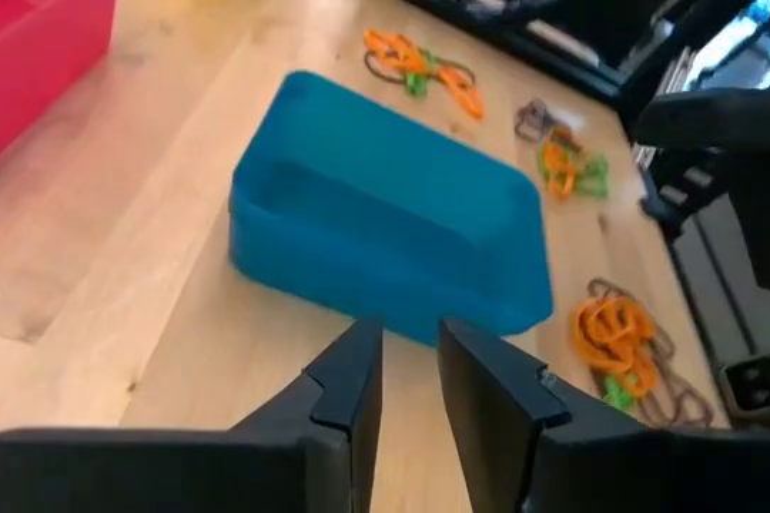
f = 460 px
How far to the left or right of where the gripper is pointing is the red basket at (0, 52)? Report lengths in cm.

18 cm to the left, more or less.

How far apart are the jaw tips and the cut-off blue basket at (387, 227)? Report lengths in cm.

I'd put it at 23 cm.

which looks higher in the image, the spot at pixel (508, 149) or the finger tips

The spot at pixel (508, 149) is higher in the image.

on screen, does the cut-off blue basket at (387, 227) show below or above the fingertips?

The cut-off blue basket at (387, 227) appears above the fingertips in the shot.

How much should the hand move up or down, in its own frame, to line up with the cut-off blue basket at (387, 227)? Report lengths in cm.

You'd move 4 cm down.

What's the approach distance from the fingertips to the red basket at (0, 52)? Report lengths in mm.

136 mm.

